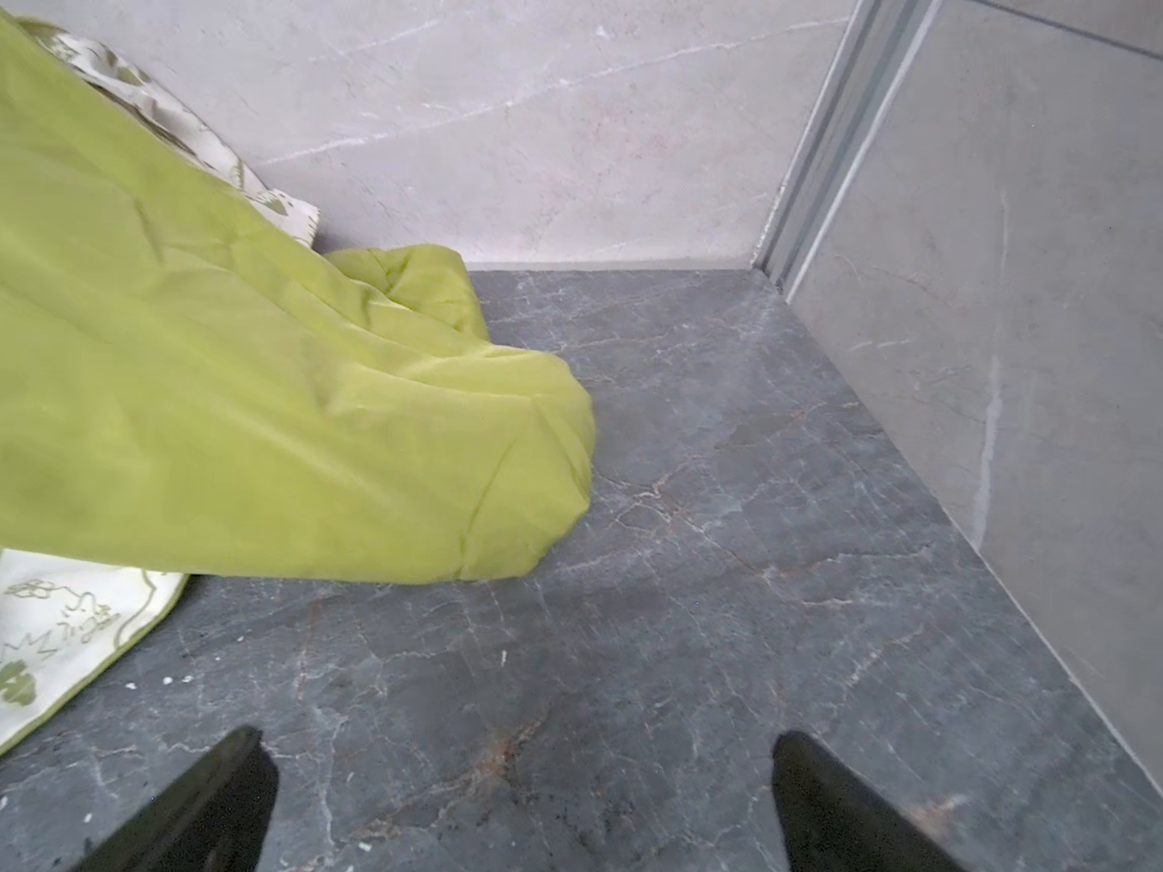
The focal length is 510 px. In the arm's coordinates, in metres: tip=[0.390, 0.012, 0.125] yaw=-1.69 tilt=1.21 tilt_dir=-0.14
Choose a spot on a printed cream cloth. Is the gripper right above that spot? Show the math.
Printed cream cloth: at (36, 619)
Where the gripper would land: (493, 851)
Gap right in the picture ≈ -0.189 m
Gap up in the picture ≈ 0.071 m
Picture right, in the arm's axes = (cos(yaw), sin(yaw)) = (cos(-1.69), sin(-1.69)) = (-0.119, -0.993)
Picture up, in the arm's axes = (-sin(yaw), cos(yaw)) = (0.993, -0.119)
Move = gap right * picture right + gap up * picture up = -0.189 * (-0.119, -0.993) + 0.071 * (0.993, -0.119) = (0.093, 0.179) m
New position = tip + move = (0.390, 0.012) + (0.093, 0.179) = (0.483, 0.191) m
Distance to move = sqrt(0.093^2 + 0.179^2) = 0.202 m
Lined up (within 0.02 m)? 0.202 >= 0.02, so no
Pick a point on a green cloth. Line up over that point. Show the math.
Green cloth: at (112, 380)
Where the gripper would land: (493, 851)
Gap right in the picture ≈ -0.151 m
Gap up in the picture ≈ 0.127 m
Picture right, in the arm's axes = (cos(yaw), sin(yaw)) = (cos(-1.69), sin(-1.69)) = (-0.119, -0.993)
Picture up, in the arm's axes = (-sin(yaw), cos(yaw)) = (0.993, -0.119)
Move = gap right * picture right + gap up * picture up = -0.151 * (-0.119, -0.993) + 0.127 * (0.993, -0.119) = (0.144, 0.135) m
New position = tip + move = (0.390, 0.012) + (0.144, 0.135) = (0.534, 0.147) m
Distance to move = sqrt(0.144^2 + 0.135^2) = 0.197 m
Already lined up (within 0.02 m)? 0.197 >= 0.02, so no
